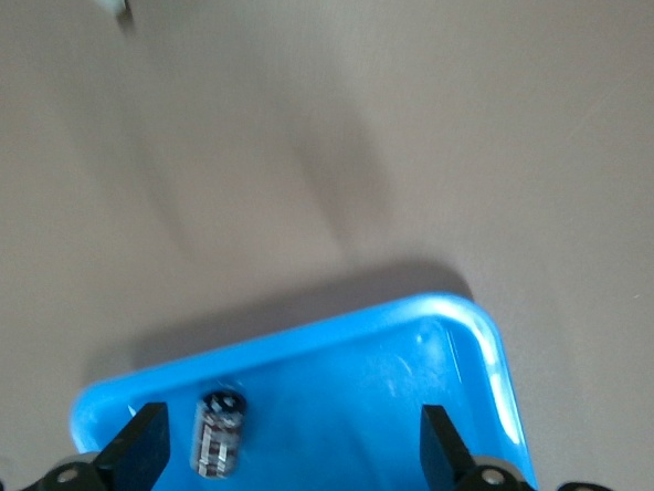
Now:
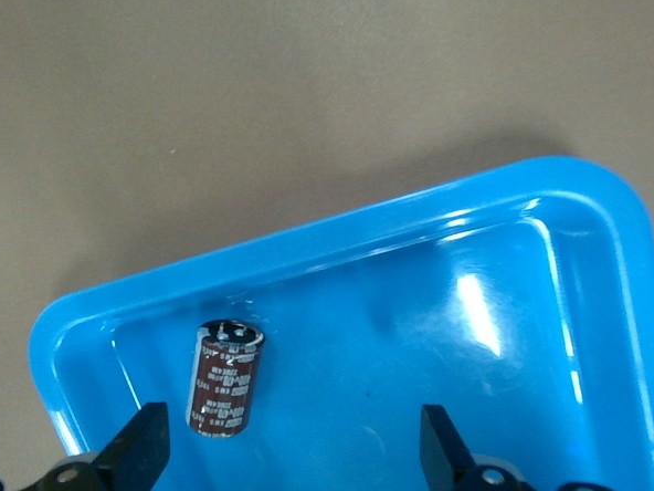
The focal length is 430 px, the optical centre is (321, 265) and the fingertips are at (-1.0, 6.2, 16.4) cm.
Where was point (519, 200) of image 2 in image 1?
[420, 317]
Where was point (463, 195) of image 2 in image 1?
[378, 319]
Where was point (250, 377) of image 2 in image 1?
[238, 436]
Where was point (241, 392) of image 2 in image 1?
[232, 447]
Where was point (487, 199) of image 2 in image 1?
[397, 317]
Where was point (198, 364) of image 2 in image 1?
[197, 427]
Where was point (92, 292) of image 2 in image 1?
[114, 380]
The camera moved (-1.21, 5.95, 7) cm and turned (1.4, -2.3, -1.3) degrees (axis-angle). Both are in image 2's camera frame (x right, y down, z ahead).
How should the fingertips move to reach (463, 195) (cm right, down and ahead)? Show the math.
Same point in image 1: (378, 319)
Lens distortion: small
Corrected for the turn = (378, 319) rotated by (-1.4, 2.3, 1.3) degrees = (395, 332)
Parallax in y = 332 - 195 = 137 px
Pixels from centre = 332 - 265 = 67 px
Depth = (focal length · move down - pixels from centre · move ahead) / parallax = (430 · 5.95 - 67 · 7) / 137 = (2558.5 - 469) / 137 = 2089.5 / 137 = 15.3 cm
Right of the camera = (x - centre x) · depth / focal length = (463 - 321) · 15.3 / 430 = 5.1 cm
Down from the camera = (y - centre y) · depth / focal length = (195 - 265) · 15.3 / 430 = -2.5 cm
Offset = (right, down, depth) - fingertips = (5.1, -2.5, 15.3) - (-1.0, 6.2, 16.4) = (6.1, -8.7, -1.1) cm
Would the fingertips close on that exact spot? no
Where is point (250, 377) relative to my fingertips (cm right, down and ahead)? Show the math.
Same point in image 1: (238, 436)
Lens distortion: small
Corrected for the turn = (238, 436) rotated by (-1.4, 2.3, 1.3) degrees = (251, 445)
Parallax in y = 445 - 377 = 68 px
Pixels from centre = 445 - 265 = 180 px
Depth = (focal length · move down - pixels from centre · move ahead) / parallax = (430 · 5.95 - 180 · 7) / 68 = (2558.5 - 1260) / 68 = 1298.5 / 68 = 19.1 cm
Right of the camera = (x - centre x) · depth / focal length = (250 - 321) · 19.1 / 430 = -3.2 cm
Down from the camera = (y - centre y) · depth / focal length = (377 - 265) · 19.1 / 430 = 5.0 cm
Offset = (right, down, depth) - fingertips = (-3.2, 5.0, 19.1) - (-1.0, 6.2, 16.4) = (-2.2, -1.2, 2.7) cm
Would the fingertips close on that exact spot? no
